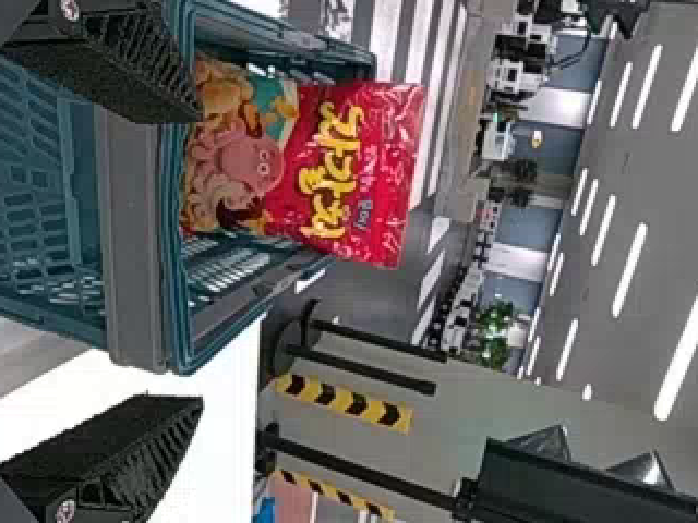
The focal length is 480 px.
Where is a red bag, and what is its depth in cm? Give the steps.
Pixel: (304, 149)
Opposite edges: (291, 235), (310, 86)
Span in pixels = sqrt((310 - 291)^2 + (235 - 86)^2) = 150 px
True span: about 13.8 cm
Distance = focal length * true span / span in pixels = 480 * 13.8 / 150 = 44.2 cm
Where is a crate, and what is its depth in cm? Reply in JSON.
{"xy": [142, 301], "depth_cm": 24.5}
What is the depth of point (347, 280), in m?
3.597
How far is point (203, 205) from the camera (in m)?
0.424
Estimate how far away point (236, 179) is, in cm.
41.5
